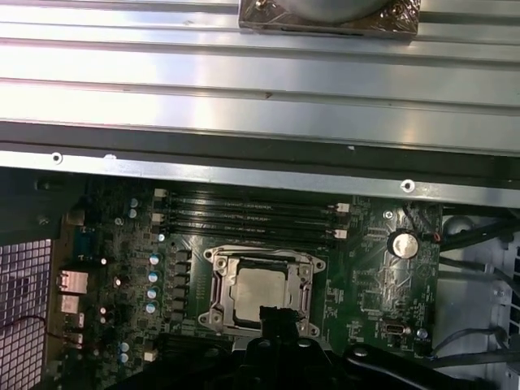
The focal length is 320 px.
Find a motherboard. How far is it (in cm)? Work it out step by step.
Location: (175, 263)
Endpoints: (61, 280), (434, 306)
Apparent size = sqrt((434 - 61)**2 + (306 - 280)**2) = 374 px
True size ~ 30.6 cm
Distance = focal length * true size / apparent size = 320 * 30.6 / 374 = 26.2 cm
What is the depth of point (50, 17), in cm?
31.3
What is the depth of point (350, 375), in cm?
10.8
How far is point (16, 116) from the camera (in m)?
0.306
